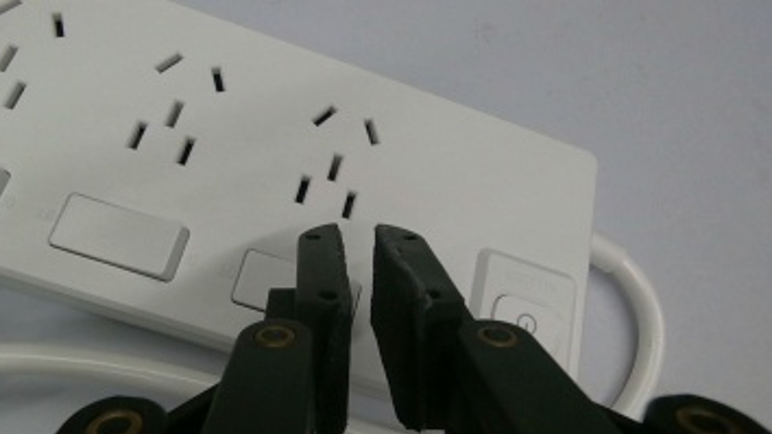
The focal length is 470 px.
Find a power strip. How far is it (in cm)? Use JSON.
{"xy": [114, 145], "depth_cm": 11.8}
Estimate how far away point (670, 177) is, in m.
0.17
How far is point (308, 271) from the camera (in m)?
0.09
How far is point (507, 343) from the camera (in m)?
0.07
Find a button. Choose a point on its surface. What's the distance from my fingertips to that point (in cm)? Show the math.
Where the fingertips would meet: at (367, 289), depth ≈ 11.2 cm
Button: at (136, 240), depth ≈ 11.1 cm
Ahead = object depth - fingertip depth = 11.1 - 11.2 = -0.1 cm
Right of the fingertips ≈ -5.5 cm
Down from the fingertips ≈ -1.1 cm
Distance = √(ahead² + right² + down²) = √((-0.1)² + (-5.5)² + (-1.1)²) = 5.6 cm
